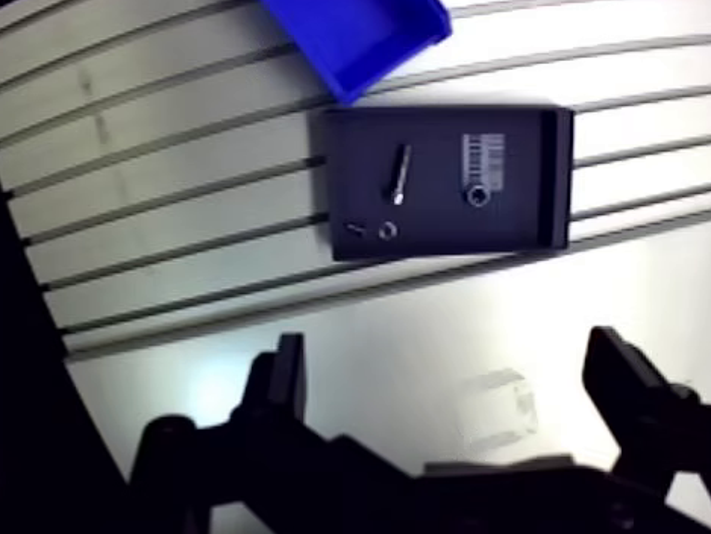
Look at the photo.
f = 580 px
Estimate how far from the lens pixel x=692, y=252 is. roughly 52.0 cm
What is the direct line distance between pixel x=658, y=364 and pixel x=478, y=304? roughly 22.9 cm
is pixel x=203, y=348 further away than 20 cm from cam yes
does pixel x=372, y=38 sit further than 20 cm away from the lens yes
